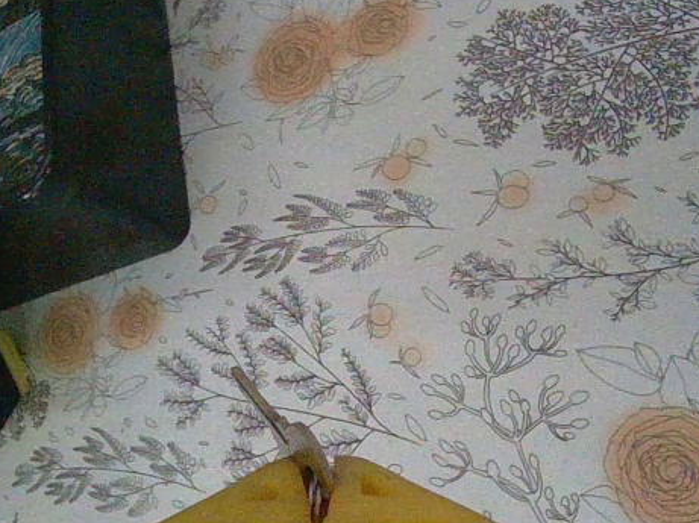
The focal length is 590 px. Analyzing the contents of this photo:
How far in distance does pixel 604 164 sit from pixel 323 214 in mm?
108

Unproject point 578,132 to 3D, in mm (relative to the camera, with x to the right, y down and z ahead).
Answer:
(83, -47, 222)

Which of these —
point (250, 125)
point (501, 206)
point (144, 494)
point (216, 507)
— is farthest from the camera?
point (250, 125)

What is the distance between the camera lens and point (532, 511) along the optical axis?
197mm

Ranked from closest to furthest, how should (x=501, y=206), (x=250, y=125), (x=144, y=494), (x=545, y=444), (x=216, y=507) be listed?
(x=216, y=507) → (x=545, y=444) → (x=501, y=206) → (x=144, y=494) → (x=250, y=125)

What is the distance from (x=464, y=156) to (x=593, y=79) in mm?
53

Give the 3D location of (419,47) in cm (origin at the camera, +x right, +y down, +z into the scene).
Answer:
(2.9, -9.0, 25.3)

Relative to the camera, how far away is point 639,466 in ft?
0.63

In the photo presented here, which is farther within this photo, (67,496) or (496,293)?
(67,496)

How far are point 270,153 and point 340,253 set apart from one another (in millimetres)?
60

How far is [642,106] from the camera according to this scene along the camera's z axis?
0.711 feet

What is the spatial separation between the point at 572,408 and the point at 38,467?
240 mm

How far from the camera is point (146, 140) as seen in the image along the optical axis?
0.26m

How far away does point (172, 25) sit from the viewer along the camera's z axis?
1.011 ft

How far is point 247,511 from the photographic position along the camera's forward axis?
0.07 m

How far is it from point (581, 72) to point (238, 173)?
147 mm

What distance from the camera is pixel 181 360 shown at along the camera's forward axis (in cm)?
25.8

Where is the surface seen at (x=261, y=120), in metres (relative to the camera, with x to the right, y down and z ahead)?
(-0.041, -0.065, 0.273)

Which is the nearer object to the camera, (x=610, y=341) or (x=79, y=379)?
(x=610, y=341)

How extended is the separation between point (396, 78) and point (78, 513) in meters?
0.24

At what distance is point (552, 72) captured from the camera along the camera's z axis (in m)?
0.23

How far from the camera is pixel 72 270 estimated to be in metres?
0.27
